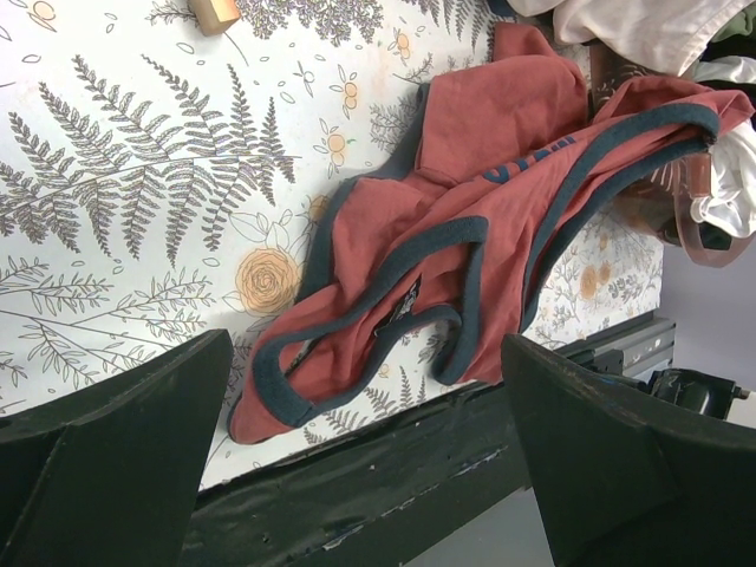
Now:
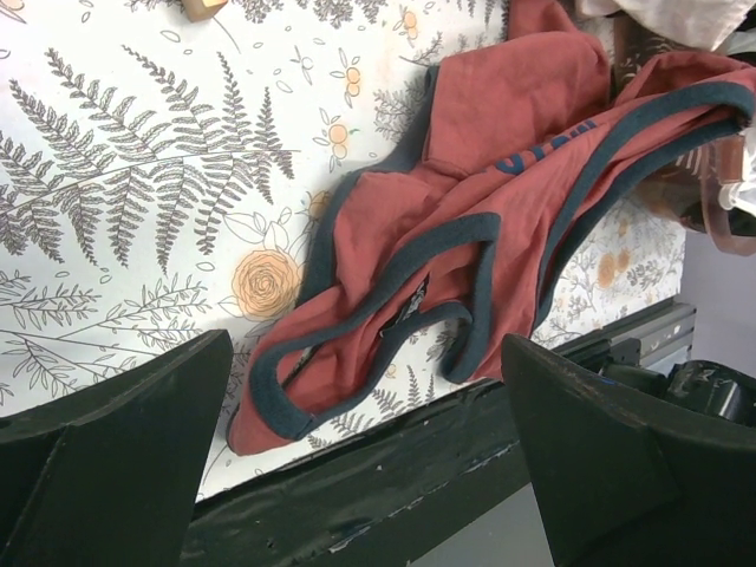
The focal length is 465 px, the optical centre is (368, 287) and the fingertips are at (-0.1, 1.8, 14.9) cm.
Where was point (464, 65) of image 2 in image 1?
[453, 82]
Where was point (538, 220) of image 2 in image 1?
[522, 227]
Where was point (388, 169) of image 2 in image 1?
[382, 176]
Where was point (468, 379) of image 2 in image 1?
[458, 381]
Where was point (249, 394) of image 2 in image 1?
[252, 380]
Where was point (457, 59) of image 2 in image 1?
[447, 77]
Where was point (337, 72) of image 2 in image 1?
[336, 86]
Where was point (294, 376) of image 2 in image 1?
[293, 369]
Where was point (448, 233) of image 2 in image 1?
[439, 234]
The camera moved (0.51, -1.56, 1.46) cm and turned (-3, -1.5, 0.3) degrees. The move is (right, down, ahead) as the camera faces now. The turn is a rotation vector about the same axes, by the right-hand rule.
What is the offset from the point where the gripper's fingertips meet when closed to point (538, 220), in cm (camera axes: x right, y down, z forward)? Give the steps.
Same point in image 1: (522, 227)
Lens distortion: small
With the camera's turn undone = (522, 227) rotated by (3, 1.5, -0.3) degrees = (537, 201)
Shift in y = 201 - 220 = -19 px
Pixels from centre = 201 - 287 = -86 px
Depth = (focal length × move down - pixels from centre × move ahead) / shift = (465 × (-1.56) - (-86) × 1.46) / (-19) = (-725.4 - (-125.56)) / (-19) = -599.84 / (-19) = 31.6 cm
Right of the camera = (x - centre x) × depth / focal length = (538 - 368) × 31.6 / 465 = 11.6 cm
Down from the camera = (y - centre y) × depth / focal length = (220 - 287) × 31.6 / 465 = -4.6 cm
From the fingertips = (right, down, depth) - fingertips = (11.6, -4.6, 31.6) - (-0.1, 1.8, 14.9) = (11.7, -6.4, 16.7) cm
If I closed now, would that point be between the fingertips? no
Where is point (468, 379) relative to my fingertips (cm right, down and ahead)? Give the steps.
Same point in image 1: (458, 381)
Lens distortion: small
With the camera's turn undone = (458, 381) rotated by (3, 1.5, -0.3) degrees = (470, 356)
Shift in y = 356 - 379 = -23 px
Pixels from centre = 356 - 287 = 69 px
Depth = (focal length × move down - pixels from centre × move ahead) / shift = (465 × (-1.56) - 69 × 1.46) / (-23) = (-725.4 - 100.74) / (-23) = -826.14 / (-23) = 35.9 cm
Right of the camera = (x - centre x) × depth / focal length = (468 - 368) × 35.9 / 465 = 7.7 cm
Down from the camera = (y - centre y) × depth / focal length = (379 - 287) × 35.9 / 465 = 7.1 cm
From the fingertips = (right, down, depth) - fingertips = (7.7, 7.1, 35.9) - (-0.1, 1.8, 14.9) = (7.8, 5.3, 21.0) cm
If I closed now, would that point be between the fingertips? no
